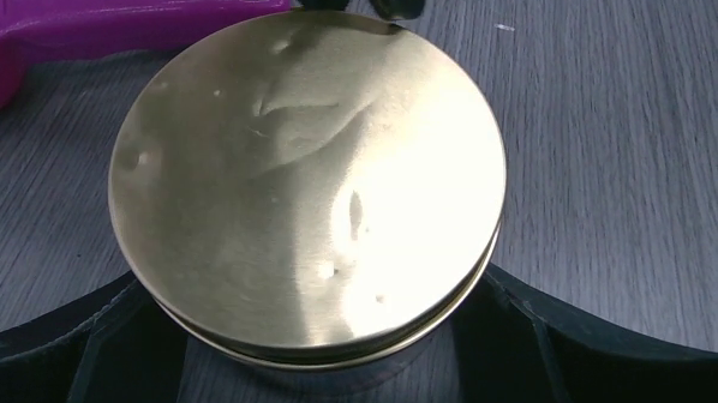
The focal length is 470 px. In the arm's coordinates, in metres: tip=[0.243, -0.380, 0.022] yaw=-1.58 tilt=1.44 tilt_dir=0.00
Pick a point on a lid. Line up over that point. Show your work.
Lid: pixel (307, 164)
Spot straight below the gripper: (324, 258)
Gap right in the picture: about 0.005 m (as if seen from straight overhead; perspective puts the point's pixel left of the landing spot)
Gap up in the picture: about -0.009 m (as if seen from straight overhead; perspective puts the point's pixel above the landing spot)
Picture right, in the arm's axes = (cos(yaw), sin(yaw)) = (cos(-1.58), sin(-1.58)) = (-0.009, -1.000)
Picture up, in the arm's axes = (-sin(yaw), cos(yaw)) = (1.000, -0.009)
Move = gap right * picture right + gap up * picture up = 0.005 * (-0.009, -1.000) + (-0.009) * (1.000, -0.009) = (-0.009, -0.005) m
Target = tip + move = (0.243, -0.380) + (-0.009, -0.005) = (0.234, -0.385) m
Length of the move = sqrt((-0.009)^2 + (-0.005)^2) = 0.010 m
Lined up already (within 0.02 m)? 0.010 < 0.02, so yes
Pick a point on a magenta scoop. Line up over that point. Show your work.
Magenta scoop: pixel (6, 29)
Spot straight below the gripper: (324, 258)
Gap right in the picture: about -0.116 m
Gap up in the picture: about 0.085 m
Picture right, in the arm's axes = (cos(yaw), sin(yaw)) = (cos(-1.58), sin(-1.58)) = (-0.009, -1.000)
Picture up, in the arm's axes = (-sin(yaw), cos(yaw)) = (1.000, -0.009)
Move = gap right * picture right + gap up * picture up = -0.116 * (-0.009, -1.000) + 0.085 * (1.000, -0.009) = (0.086, 0.115) m
Target = tip + move = (0.243, -0.380) + (0.086, 0.115) = (0.329, -0.265) m
Length of the move = sqrt(0.086^2 + 0.115^2) = 0.144 m
Lined up already (within 0.02 m)? 0.144 >= 0.02, so no
